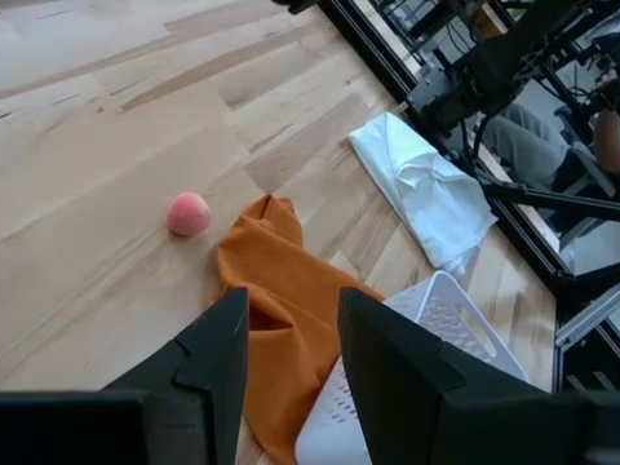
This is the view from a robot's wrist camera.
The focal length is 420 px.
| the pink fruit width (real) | 3.4 cm |
